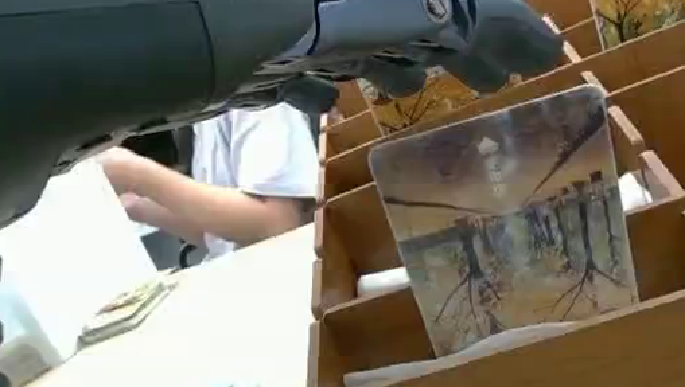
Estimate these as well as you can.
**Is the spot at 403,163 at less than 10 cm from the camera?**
No

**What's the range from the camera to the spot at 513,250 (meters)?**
0.127 m

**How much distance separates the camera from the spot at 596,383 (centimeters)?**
11.2 cm

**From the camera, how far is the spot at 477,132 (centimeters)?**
11.9 cm

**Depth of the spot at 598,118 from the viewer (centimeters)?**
11.4 cm

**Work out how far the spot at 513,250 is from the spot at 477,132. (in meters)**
0.029 m

